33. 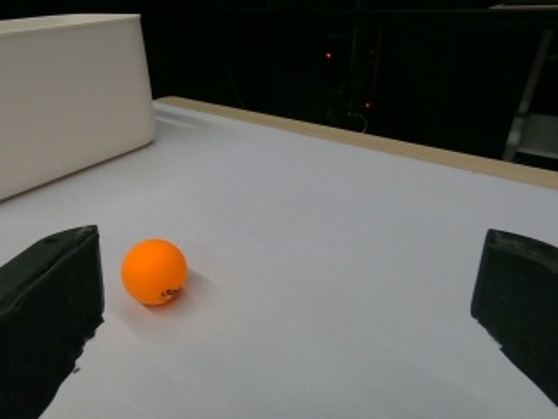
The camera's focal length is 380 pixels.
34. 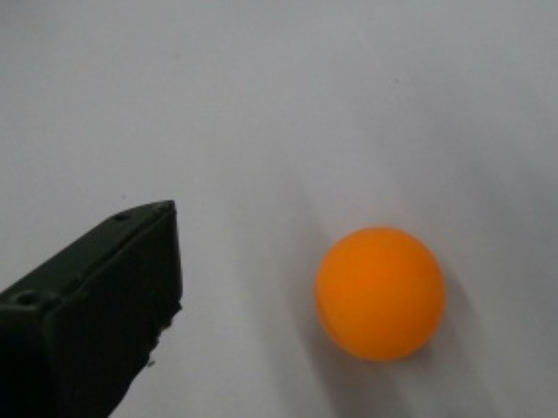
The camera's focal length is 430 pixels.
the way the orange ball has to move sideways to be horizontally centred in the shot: left.
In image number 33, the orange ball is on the left.
